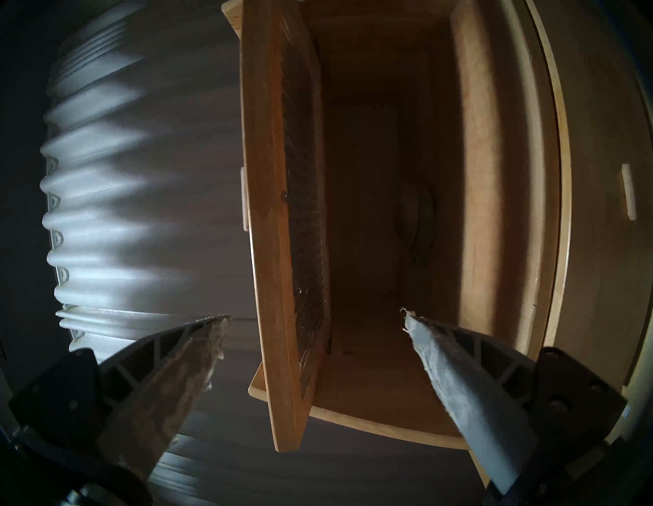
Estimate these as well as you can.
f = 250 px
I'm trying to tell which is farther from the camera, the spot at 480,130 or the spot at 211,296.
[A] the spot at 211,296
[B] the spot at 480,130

[A]

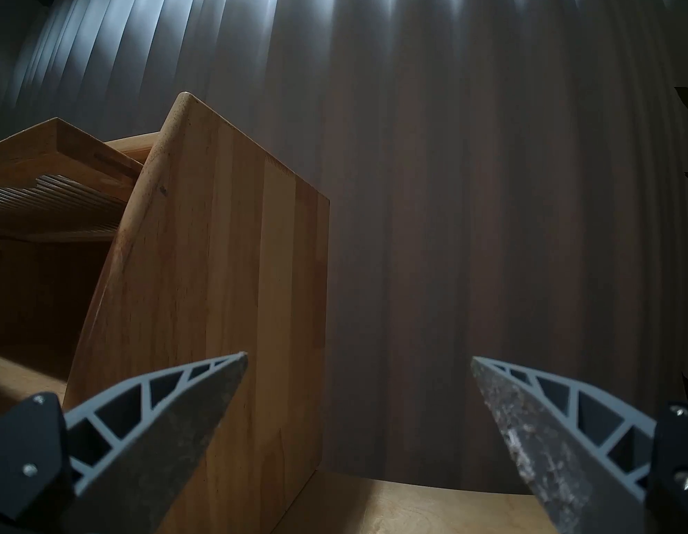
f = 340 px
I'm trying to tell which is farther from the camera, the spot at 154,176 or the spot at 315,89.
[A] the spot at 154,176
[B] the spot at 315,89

[B]

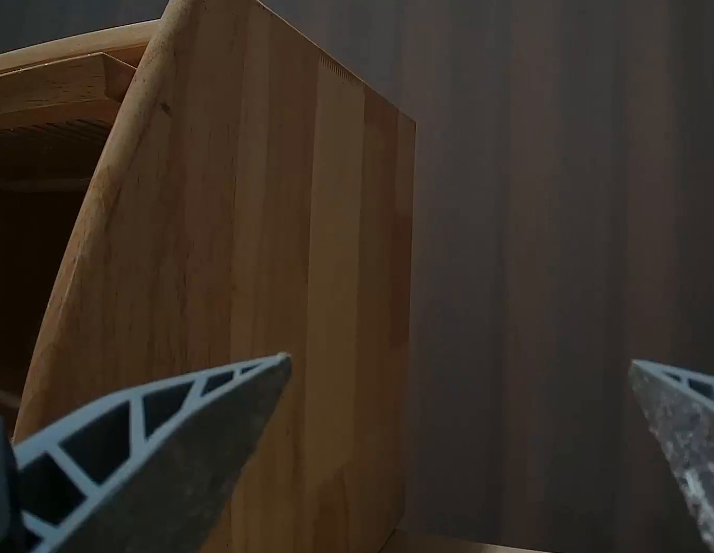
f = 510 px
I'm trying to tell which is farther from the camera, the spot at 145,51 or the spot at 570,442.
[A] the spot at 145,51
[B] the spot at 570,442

[B]

